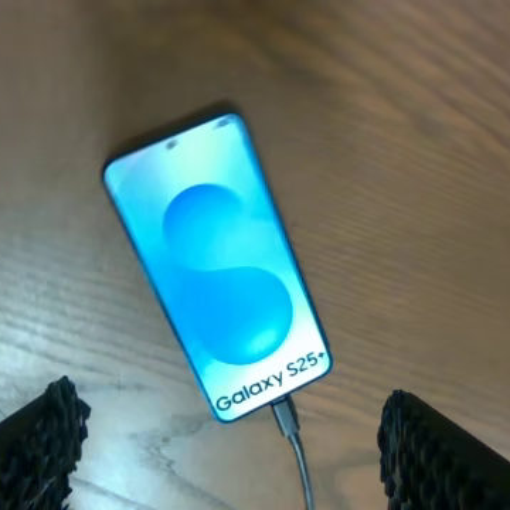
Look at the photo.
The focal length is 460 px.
Tell me which way, left or right, the TCP should go for the phone seen at x=186, y=179.

Left.

In the camera on the hand, the phone seen at x=186, y=179 is how much up or down from the gripper center line (m)?

Up by 0.006 m.

How far is it, along the gripper's heading, from the fingertips to the phone seen at x=186, y=179 (m)?

0.150 m.

